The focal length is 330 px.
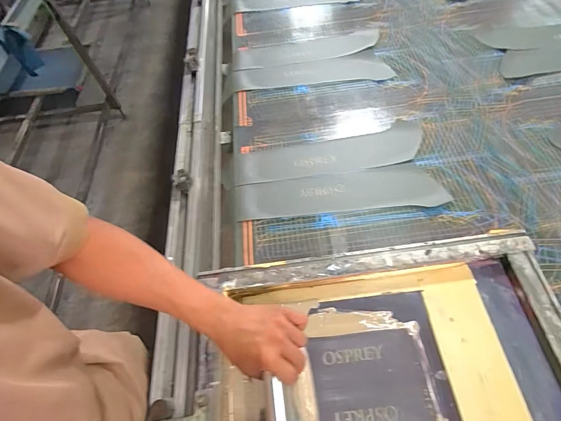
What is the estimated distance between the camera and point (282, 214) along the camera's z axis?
65.2 centimetres

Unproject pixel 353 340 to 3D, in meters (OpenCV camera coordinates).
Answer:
(0.116, 0.205, 0.513)

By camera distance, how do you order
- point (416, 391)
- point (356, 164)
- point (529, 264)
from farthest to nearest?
point (356, 164)
point (529, 264)
point (416, 391)

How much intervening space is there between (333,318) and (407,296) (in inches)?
5.09

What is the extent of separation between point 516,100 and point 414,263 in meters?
0.530

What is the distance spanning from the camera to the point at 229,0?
1123 millimetres

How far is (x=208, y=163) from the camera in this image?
0.739 metres

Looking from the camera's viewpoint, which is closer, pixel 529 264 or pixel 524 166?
pixel 529 264

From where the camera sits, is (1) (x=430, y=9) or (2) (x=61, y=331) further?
(1) (x=430, y=9)

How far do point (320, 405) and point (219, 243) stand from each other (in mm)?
341

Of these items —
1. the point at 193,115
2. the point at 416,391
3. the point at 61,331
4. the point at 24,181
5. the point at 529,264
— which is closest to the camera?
the point at 24,181

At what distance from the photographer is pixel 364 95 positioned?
32.08 inches

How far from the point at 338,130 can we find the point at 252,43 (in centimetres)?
44.4

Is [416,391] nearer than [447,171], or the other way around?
[416,391]

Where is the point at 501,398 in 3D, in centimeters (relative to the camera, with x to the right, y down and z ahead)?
(30.9, 26.3, 44.4)

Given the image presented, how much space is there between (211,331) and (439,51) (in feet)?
2.976

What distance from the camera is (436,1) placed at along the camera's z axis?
3.300 feet

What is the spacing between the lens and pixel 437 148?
0.701 m

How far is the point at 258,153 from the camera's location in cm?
74.5

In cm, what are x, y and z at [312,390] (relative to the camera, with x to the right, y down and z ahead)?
(4.8, 26.2, 47.5)

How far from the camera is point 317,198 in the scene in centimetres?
66.7

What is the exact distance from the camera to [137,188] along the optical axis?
70.88 inches

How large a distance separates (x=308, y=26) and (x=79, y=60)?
1.721m
